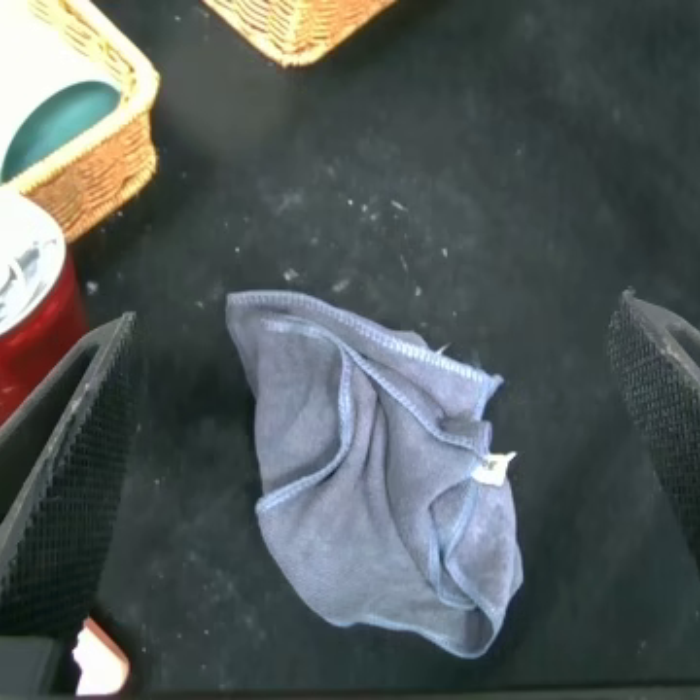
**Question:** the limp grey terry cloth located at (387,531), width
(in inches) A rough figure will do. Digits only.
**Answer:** 4

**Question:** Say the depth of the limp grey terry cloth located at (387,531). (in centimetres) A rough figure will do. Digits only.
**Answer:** 29

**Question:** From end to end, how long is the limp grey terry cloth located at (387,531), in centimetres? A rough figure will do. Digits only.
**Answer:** 15

